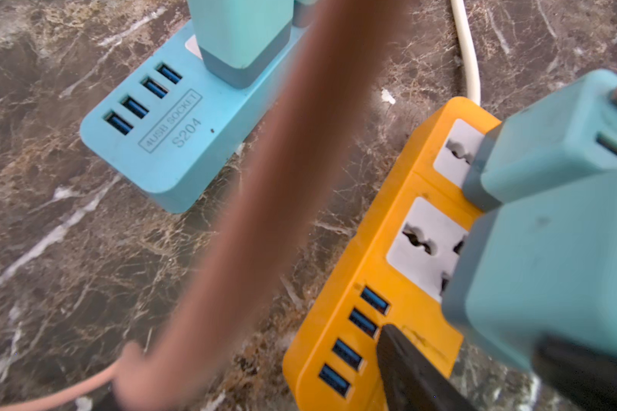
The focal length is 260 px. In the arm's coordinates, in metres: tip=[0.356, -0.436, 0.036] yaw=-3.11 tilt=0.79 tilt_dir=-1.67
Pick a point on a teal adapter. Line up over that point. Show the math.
Teal adapter: pixel (571, 136)
Where the gripper would land: (275, 324)
Error right in the image ≈ 0.087 m
Error up in the image ≈ 0.058 m
Image right, in the arm's axes = (cos(yaw), sin(yaw)) = (cos(-3.11), sin(-3.11)) = (-1.000, -0.032)
Image up, in the arm's axes = (-sin(yaw), cos(yaw)) = (0.032, -1.000)
Move = error right × image right + error up × image up = 0.087 × (-1.000, -0.032) + 0.058 × (0.032, -1.000) = (-0.085, -0.061) m
New position = tip + move = (0.356, -0.436) + (-0.085, -0.061) = (0.271, -0.497) m
Length of the move = √((-0.085)² + (-0.061)²) = 0.105 m
Lined up before moving (within 0.02 m)? 0.105 ≥ 0.02, so no
